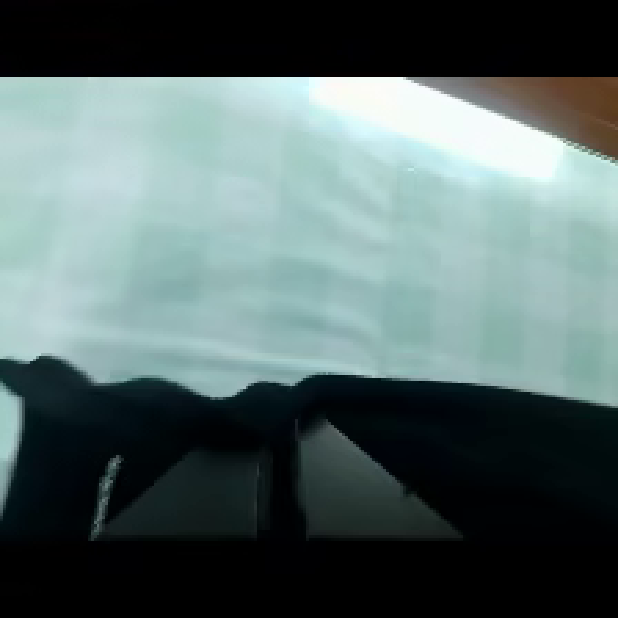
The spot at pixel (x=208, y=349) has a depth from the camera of 14.6 in.
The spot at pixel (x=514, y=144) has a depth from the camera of 19.4 in.
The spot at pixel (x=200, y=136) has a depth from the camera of 15.3 in.
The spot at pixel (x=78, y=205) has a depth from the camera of 13.9 in.
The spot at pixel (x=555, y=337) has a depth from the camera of 19.0 in.
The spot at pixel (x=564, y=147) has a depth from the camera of 20.2 in.
